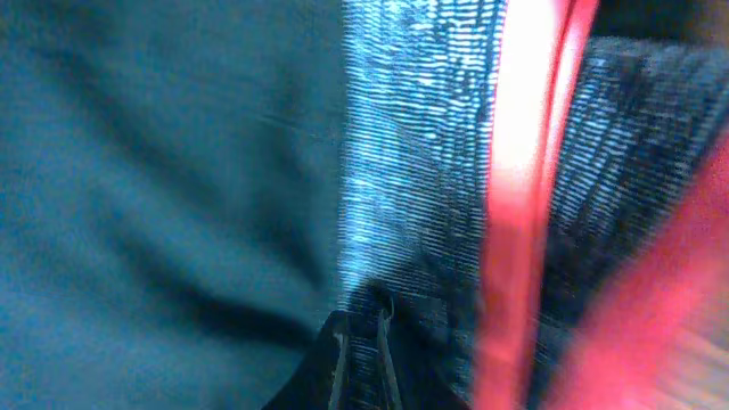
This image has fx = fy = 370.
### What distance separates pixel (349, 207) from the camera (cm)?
Roughly 11.7 cm.

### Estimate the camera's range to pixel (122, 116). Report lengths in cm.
Roughly 12.9 cm.

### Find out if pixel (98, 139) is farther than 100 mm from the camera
Yep.

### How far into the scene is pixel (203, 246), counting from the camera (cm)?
Roughly 12.6 cm.

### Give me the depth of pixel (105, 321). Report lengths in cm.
Roughly 13.1 cm.

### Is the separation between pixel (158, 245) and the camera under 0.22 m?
Yep.

